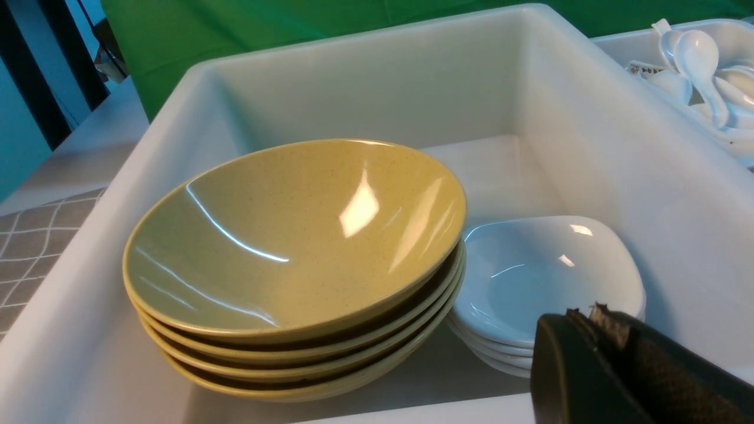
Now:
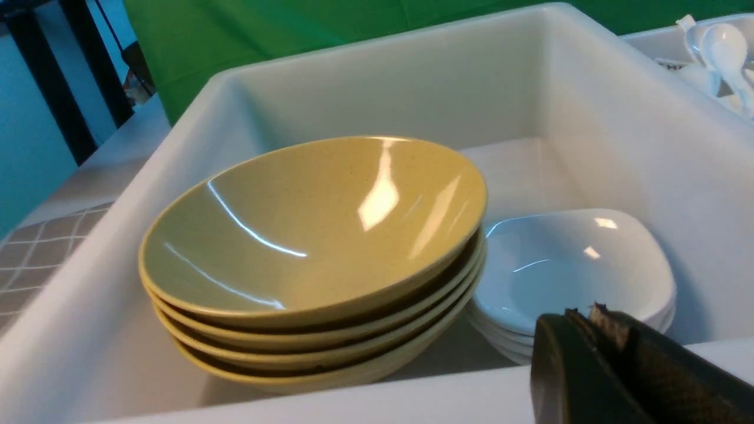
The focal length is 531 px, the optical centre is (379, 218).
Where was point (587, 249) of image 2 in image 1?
[561, 257]
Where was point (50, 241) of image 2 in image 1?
[26, 233]
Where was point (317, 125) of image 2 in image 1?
[296, 120]
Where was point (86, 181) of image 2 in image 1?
[60, 167]
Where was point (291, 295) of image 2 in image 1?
[275, 303]
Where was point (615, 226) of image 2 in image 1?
[589, 233]
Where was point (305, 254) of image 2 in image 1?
[287, 259]
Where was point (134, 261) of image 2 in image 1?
[117, 269]
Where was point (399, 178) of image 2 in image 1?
[380, 183]
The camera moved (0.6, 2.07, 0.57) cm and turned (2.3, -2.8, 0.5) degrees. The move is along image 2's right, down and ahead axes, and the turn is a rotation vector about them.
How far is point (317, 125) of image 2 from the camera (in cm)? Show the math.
Same point in image 1: (296, 120)
Lens distortion: small
With the camera's turn undone = (296, 120) rotated by (-2.3, 2.8, -0.5) degrees = (322, 143)
Parallax in y = 143 - 125 = 18 px
Pixels from centre = 143 - 218 = -75 px
Depth = (focal length · move down - pixels from centre · move ahead) / parallax = (531 · 2.07 - (-75) · 0.57) / 18 = (1099.17 - (-42.75)) / 18 = 1141.92 / 18 = 63.4 cm
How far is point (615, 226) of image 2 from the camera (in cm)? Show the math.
Same point in image 1: (589, 233)
Lens distortion: small
With the camera's turn undone = (589, 233) rotated by (-2.3, 2.8, -0.5) degrees = (620, 253)
Parallax in y = 253 - 226 = 27 px
Pixels from centre = 253 - 218 = 35 px
Depth = (focal length · move down - pixels from centre · move ahead) / parallax = (531 · 2.07 - 35 · 0.57) / 27 = (1099.17 - 19.95) / 27 = 1079.22 / 27 = 40.0 cm
